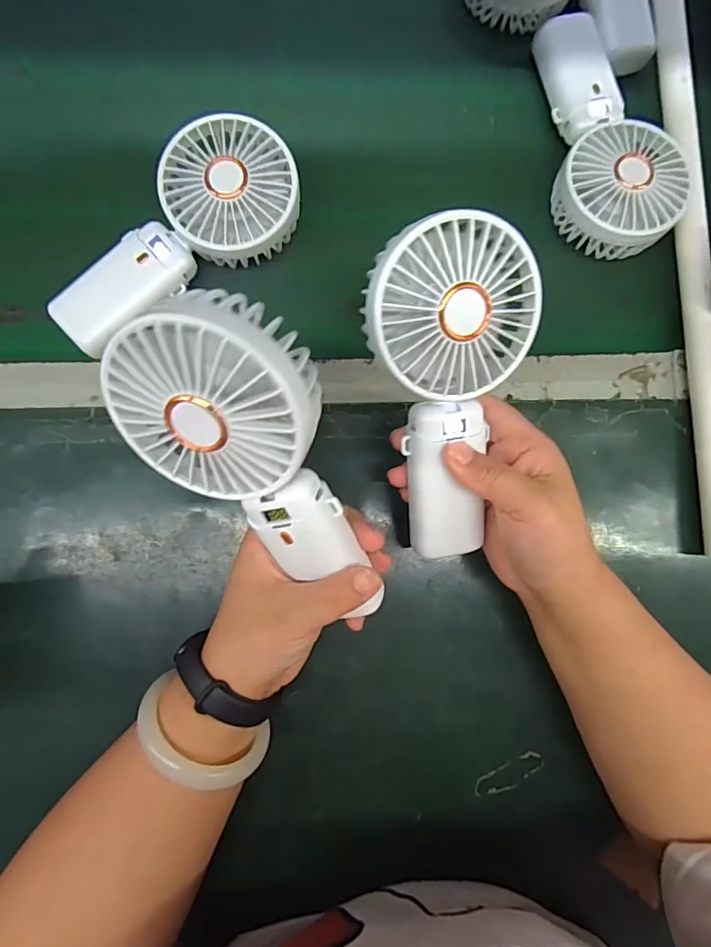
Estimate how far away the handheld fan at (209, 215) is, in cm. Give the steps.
Endpoints: (266, 125), (92, 359)
Real size ≈ 19.3 cm
Size in the image = √((266 - 92)² + (359 - 125)²) = 292 px
Focal length ≈ 500 px
Depth = focal length × real size / size in the image = 500 × 19.3 / 292 = 33.0 cm
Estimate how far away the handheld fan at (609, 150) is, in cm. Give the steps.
Endpoints: (587, 12), (616, 260)
Real size ≈ 18.0 cm
Size in the image = √((616 - 587)² + (260 - 12)²) = 250 px
Depth = focal length × real size / size in the image = 500 × 18.0 / 250 = 36.0 cm
